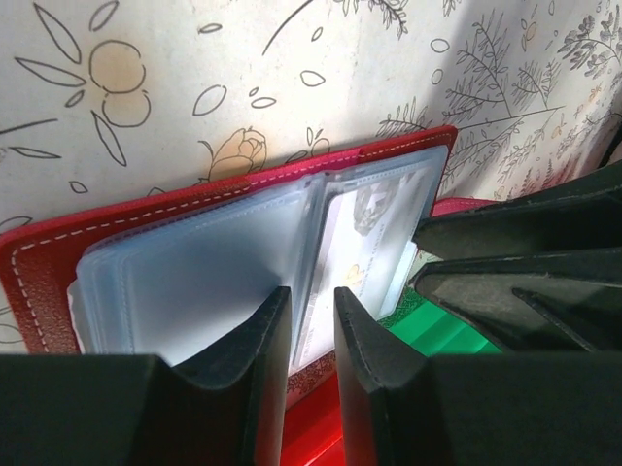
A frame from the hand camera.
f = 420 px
Between the spot at pixel x=522, y=183 and the spot at pixel x=282, y=19, which is at greater depth? Use a full sentence.

As for the spot at pixel x=522, y=183 and the spot at pixel x=282, y=19, the farther away is the spot at pixel x=522, y=183.

Can you tell how much farther the camera is from the spot at pixel x=337, y=407 than from the spot at pixel x=9, y=159? No need to be exact. Use a full sentence.

From the camera, the spot at pixel x=337, y=407 is more distant than the spot at pixel x=9, y=159 by 0.12 m.

Find the distance between the spot at pixel x=67, y=154 and the camera. No need to be exact. Use a full sentence.

Looking through the camera, the spot at pixel x=67, y=154 is about 0.08 m away.

Is the spot at pixel x=404, y=348 more in the foreground than the spot at pixel x=237, y=312?

yes

Based on this photo, what's the distance between the spot at pixel x=522, y=183 and the spot at pixel x=9, y=159? No need to be exact. Use a full sentence.

Between the spot at pixel x=522, y=183 and the spot at pixel x=9, y=159, the distance is 0.27 m.

